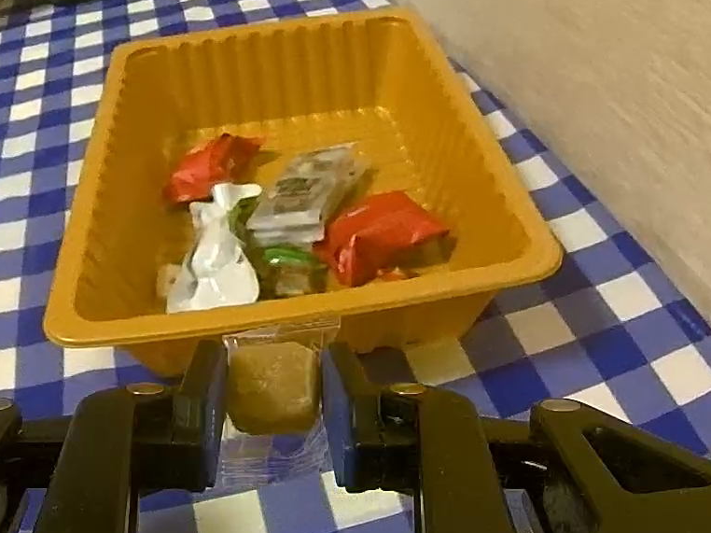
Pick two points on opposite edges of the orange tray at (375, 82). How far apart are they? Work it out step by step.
Physical span: about 21.4 cm
Edge pixels: (70, 216), (510, 164)
Apparent span = sqrt((510 - 70)^2 + (216 - 164)^2) = 443 px
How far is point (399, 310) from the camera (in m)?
0.286
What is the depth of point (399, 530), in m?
0.250
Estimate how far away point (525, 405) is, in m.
0.287
